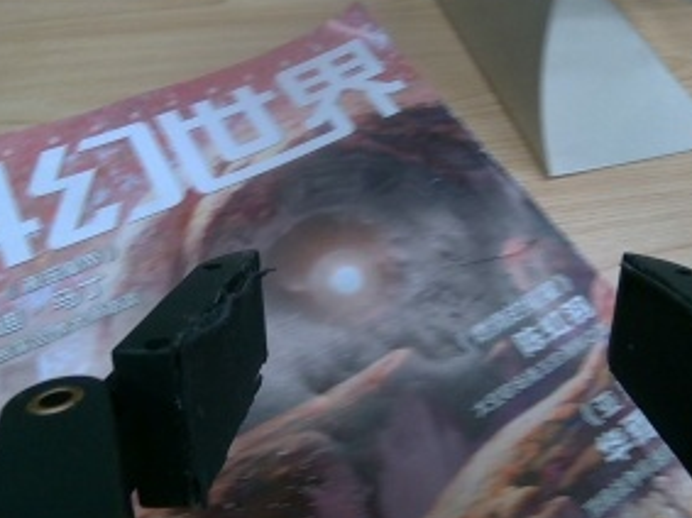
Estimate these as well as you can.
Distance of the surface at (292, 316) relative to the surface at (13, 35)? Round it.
approx. 17 centimetres

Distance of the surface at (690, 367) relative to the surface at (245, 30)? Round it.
approx. 21 centimetres

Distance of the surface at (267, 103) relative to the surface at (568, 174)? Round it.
approx. 12 centimetres

